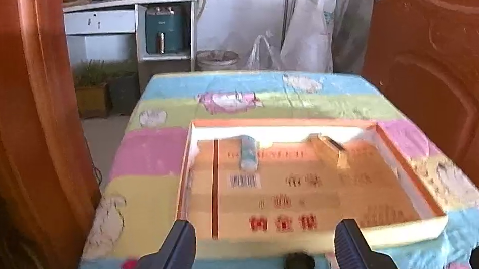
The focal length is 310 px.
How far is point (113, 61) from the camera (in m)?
1.851
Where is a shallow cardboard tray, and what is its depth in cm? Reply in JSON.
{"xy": [412, 231], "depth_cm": 30.5}
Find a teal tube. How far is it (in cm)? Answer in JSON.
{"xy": [249, 150], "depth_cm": 42.7}
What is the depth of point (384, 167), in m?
0.432
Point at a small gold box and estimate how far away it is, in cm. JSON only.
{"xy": [329, 146], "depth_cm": 44.6}
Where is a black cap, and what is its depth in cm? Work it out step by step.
Pixel: (300, 265)
Endpoints: (282, 266), (315, 266)
Size in pixels = 315 - 282 = 33 px
Real size ≈ 3.1 cm
Depth = focal length × real size / size in pixels = 310 × 3.1 / 33 = 29.1 cm
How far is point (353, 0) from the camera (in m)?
1.624
